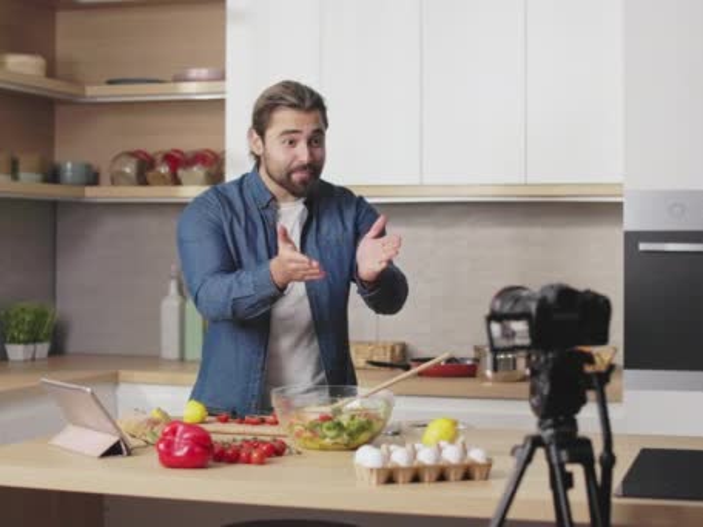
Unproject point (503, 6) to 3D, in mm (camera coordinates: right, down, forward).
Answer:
(475, -804, 4272)

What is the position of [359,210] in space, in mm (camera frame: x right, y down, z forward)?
(22, -139, 3567)

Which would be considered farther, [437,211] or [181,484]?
[437,211]

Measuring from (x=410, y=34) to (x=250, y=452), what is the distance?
2.15 meters

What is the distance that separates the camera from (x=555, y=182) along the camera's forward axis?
4.25 metres

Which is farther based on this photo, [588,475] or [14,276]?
[14,276]

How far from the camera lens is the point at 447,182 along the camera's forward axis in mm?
4346

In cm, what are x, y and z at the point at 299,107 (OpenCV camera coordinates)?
(-13, -38, 333)

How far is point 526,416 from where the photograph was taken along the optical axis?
4015mm

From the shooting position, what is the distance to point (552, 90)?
4.25 m

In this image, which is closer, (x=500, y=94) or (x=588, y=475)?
(x=588, y=475)

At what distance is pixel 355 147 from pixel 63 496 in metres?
1.82

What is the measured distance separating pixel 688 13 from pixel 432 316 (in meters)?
1.41

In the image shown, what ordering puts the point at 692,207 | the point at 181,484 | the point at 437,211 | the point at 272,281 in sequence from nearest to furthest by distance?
the point at 181,484 < the point at 272,281 < the point at 692,207 < the point at 437,211

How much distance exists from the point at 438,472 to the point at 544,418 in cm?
44

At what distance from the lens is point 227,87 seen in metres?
4.53

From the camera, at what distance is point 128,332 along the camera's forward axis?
512 centimetres

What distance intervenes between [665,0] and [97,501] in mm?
2176

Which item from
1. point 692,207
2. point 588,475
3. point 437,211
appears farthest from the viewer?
point 437,211

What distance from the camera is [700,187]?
3998 mm

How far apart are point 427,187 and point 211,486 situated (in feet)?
7.08

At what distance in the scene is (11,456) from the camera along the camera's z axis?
259cm

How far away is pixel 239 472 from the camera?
2427 millimetres
